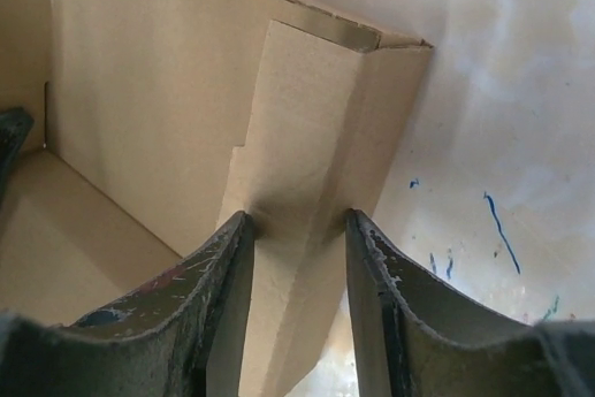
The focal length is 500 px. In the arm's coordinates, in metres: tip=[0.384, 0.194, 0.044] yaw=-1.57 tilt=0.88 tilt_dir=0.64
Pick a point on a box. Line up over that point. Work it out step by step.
Box: pixel (216, 97)
Going straight down, the gripper lands at: (300, 220)
Offset right in the picture ≈ -0.055 m
Offset up in the picture ≈ 0.032 m
Picture right, in the arm's axes = (cos(yaw), sin(yaw)) = (cos(-1.57), sin(-1.57)) = (0.001, -1.000)
Picture up, in the arm's axes = (-sin(yaw), cos(yaw)) = (1.000, 0.001)
Move = offset right * picture right + offset up * picture up = -0.055 * (0.001, -1.000) + 0.032 * (1.000, 0.001) = (0.032, 0.055) m
Target = tip + move = (0.384, 0.194) + (0.032, 0.055) = (0.416, 0.249) m
Distance to move = sqrt(0.032^2 + 0.055^2) = 0.064 m
Lined up already (within 0.02 m)? 0.064 >= 0.02, so no
